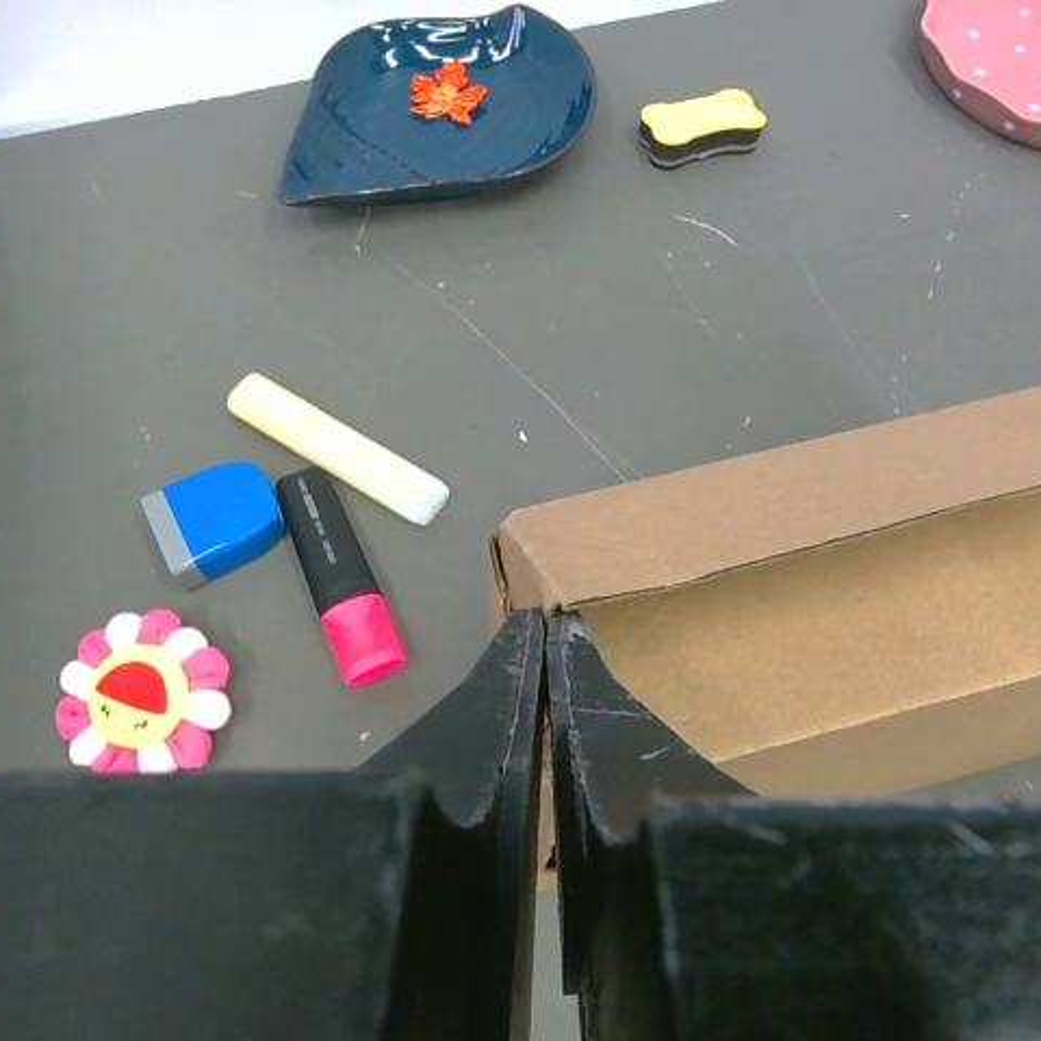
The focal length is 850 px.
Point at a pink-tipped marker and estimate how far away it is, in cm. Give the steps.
Location: (358, 623)
Edges: (309, 587), (367, 564)
Size in the image = √((367 − 309)² + (587 − 564)²) = 62 px
Physical size ≈ 2.6 cm
Distance from the camera = focal length × physical size / size in the image = 850 × 2.6 / 62 = 35.6 cm
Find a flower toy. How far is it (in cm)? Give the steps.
Location: (142, 710)
Edges: (63, 691), (222, 691)
Size in the image = 222 − 63 = 159 px
Physical size ≈ 6.4 cm
Distance from the camera = focal length × physical size / size in the image = 850 × 6.4 / 159 = 34.2 cm
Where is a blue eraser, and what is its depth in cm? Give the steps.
Location: (213, 519)
Edges: (158, 546), (274, 496)
Size in the image = √((274 − 158)² + (546 − 496)²) = 126 px
Physical size ≈ 5.2 cm
Distance from the camera = focal length × physical size / size in the image = 850 × 5.2 / 126 = 35.1 cm
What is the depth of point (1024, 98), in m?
0.541
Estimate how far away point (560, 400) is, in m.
0.426
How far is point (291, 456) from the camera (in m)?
0.403
